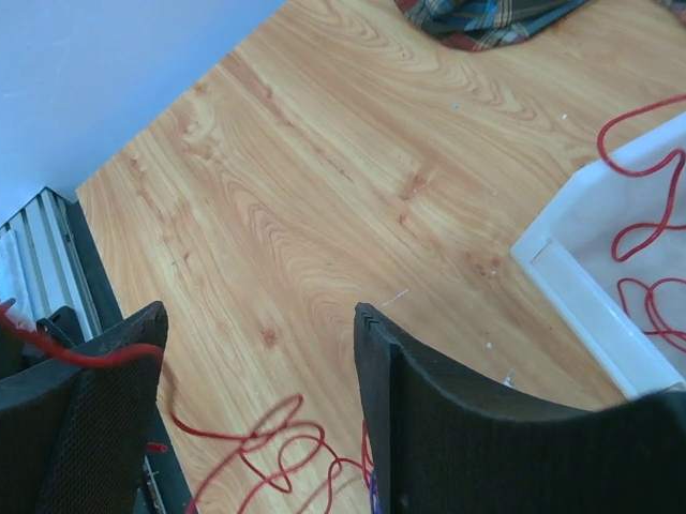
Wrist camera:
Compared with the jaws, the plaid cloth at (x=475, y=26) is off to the right.
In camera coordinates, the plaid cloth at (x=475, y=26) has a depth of 39.0 centimetres.
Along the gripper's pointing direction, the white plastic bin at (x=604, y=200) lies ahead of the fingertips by 10.7 centimetres.
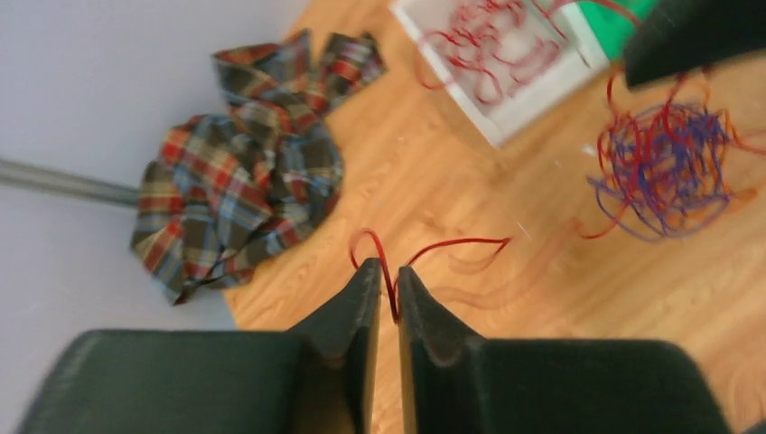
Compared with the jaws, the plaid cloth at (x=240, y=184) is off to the left.
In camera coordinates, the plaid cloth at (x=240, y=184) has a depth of 53.0 centimetres.
